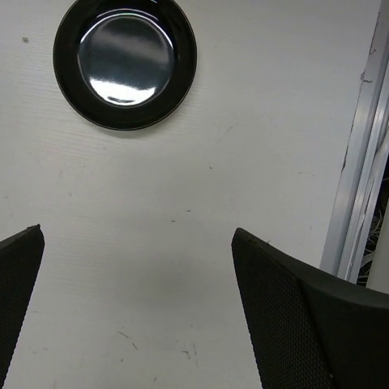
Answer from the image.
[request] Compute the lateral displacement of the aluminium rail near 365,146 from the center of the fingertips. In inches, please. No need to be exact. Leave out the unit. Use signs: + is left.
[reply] -10
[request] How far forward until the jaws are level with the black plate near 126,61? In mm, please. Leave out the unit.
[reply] 248
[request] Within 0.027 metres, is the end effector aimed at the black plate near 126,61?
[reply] no
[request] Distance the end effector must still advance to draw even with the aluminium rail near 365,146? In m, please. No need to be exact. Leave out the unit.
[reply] 0.21
